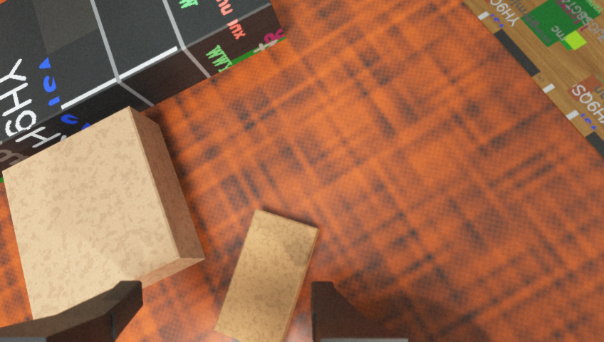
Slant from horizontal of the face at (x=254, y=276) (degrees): 0
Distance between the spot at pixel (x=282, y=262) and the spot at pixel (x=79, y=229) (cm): 9
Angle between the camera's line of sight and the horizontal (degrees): 73
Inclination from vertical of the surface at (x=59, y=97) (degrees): 90
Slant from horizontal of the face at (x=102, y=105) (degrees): 90
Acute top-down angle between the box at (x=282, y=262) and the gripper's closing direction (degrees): 72
